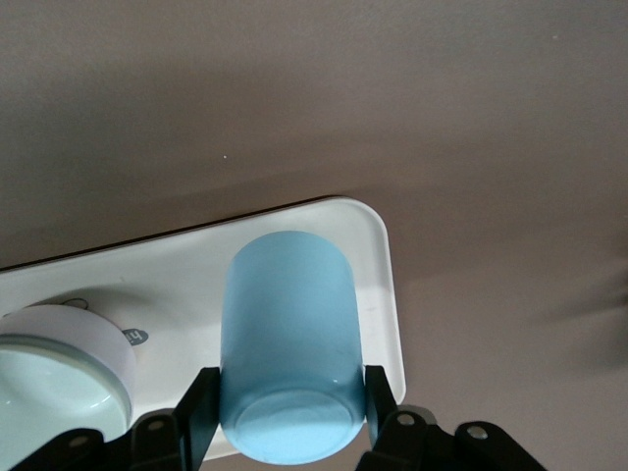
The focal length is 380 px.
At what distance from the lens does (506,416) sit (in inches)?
15.07

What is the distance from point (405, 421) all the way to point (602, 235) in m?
0.275

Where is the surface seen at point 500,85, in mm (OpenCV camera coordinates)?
(113, -95, 233)

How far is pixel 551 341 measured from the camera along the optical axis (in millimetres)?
341

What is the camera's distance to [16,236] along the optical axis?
24.1 cm

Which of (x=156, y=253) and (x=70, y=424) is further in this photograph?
(x=70, y=424)

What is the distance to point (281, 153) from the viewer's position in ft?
0.776

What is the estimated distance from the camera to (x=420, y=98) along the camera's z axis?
231mm

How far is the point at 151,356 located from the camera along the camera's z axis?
0.966ft

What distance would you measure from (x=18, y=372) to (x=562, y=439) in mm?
516

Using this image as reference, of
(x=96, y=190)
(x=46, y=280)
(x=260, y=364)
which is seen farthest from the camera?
(x=46, y=280)

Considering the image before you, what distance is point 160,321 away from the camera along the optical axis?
0.280 metres

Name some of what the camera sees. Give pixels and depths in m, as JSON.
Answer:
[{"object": "blue cup", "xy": [291, 343], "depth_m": 0.137}, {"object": "white tray", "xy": [378, 265], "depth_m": 0.280}]

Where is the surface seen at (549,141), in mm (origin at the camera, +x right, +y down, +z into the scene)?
(157, -66, 254)

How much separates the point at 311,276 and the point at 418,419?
0.074 metres

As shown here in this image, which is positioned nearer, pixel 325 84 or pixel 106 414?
pixel 325 84

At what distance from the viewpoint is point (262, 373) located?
131 millimetres

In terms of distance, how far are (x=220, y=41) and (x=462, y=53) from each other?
0.139 metres
